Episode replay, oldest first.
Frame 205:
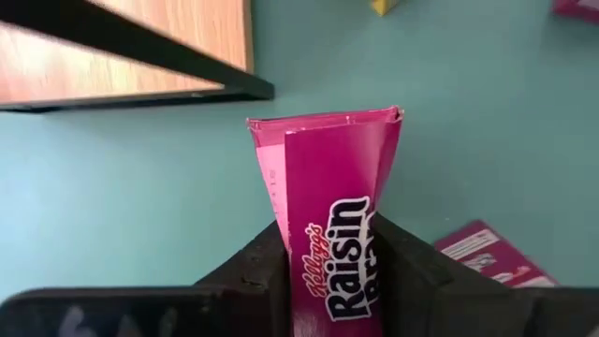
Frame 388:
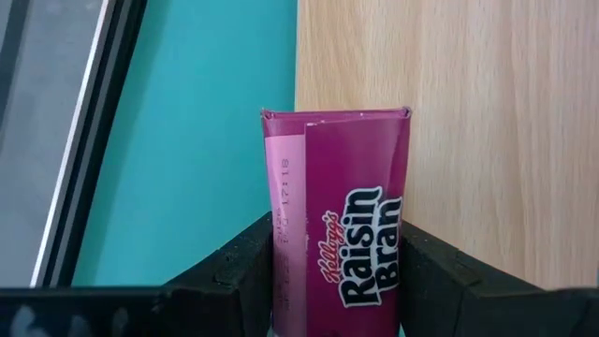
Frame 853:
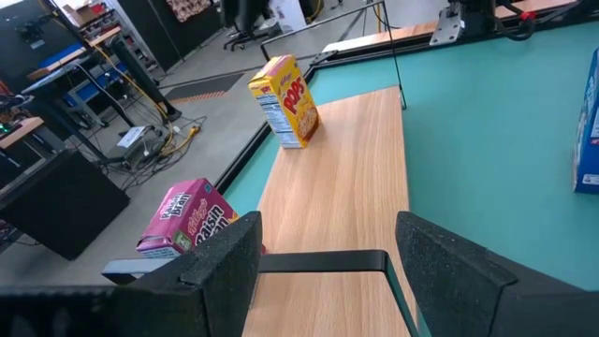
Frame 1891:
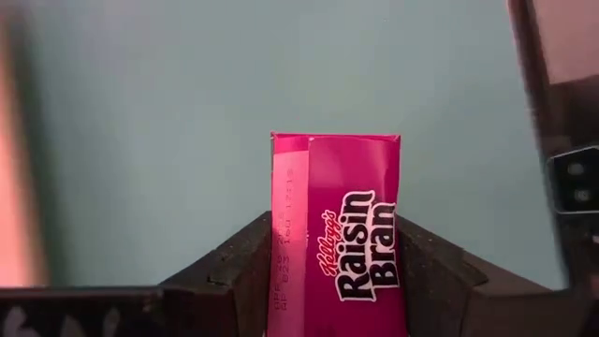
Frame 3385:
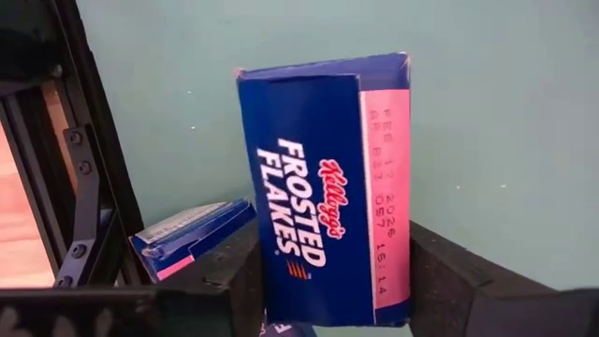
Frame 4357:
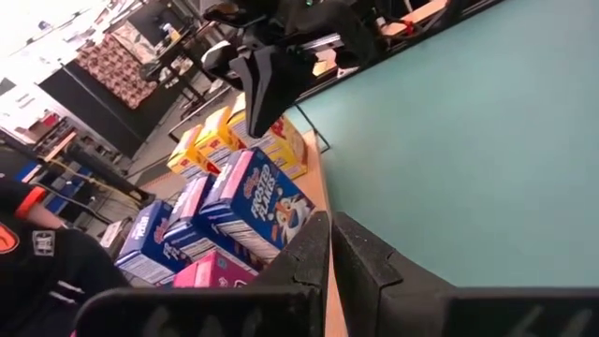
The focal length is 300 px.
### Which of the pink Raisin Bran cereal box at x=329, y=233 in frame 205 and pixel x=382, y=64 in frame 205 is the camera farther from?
pixel x=382, y=64 in frame 205

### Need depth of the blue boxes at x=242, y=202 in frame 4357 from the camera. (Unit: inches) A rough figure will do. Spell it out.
ten inches

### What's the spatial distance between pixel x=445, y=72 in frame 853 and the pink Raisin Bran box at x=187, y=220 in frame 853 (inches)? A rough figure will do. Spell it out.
twenty inches

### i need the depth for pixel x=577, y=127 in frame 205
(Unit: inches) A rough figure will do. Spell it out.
seven inches

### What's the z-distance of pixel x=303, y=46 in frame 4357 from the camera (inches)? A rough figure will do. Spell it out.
ten inches

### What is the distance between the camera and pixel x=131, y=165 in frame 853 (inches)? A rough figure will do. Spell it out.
one hundred nineteen inches

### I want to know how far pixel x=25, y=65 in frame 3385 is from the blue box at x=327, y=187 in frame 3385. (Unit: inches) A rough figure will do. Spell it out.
nine inches

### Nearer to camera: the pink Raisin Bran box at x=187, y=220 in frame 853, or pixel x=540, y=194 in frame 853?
the pink Raisin Bran box at x=187, y=220 in frame 853

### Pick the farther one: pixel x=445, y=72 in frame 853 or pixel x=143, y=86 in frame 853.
pixel x=143, y=86 in frame 853

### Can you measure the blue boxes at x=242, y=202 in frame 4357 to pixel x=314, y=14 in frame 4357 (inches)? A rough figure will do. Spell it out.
six inches

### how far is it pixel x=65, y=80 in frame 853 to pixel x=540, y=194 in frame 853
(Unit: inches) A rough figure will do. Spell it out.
one hundred forty-one inches

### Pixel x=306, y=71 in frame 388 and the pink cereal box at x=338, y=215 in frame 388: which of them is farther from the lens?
pixel x=306, y=71 in frame 388

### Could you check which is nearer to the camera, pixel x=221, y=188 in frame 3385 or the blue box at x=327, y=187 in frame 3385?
the blue box at x=327, y=187 in frame 3385

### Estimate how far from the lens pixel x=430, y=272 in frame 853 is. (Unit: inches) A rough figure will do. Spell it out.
three inches

